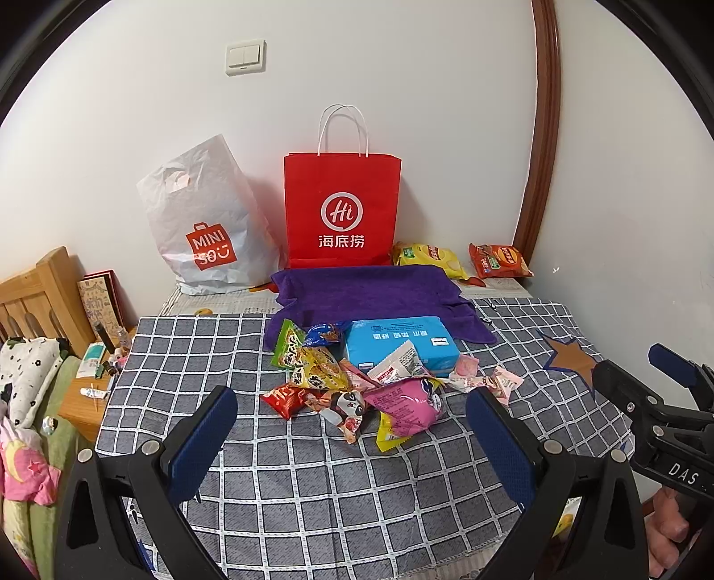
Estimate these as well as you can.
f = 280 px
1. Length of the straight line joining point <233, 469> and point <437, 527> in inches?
~9.1 inches
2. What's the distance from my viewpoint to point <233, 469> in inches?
~9.8 inches
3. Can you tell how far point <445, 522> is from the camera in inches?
~8.3 inches
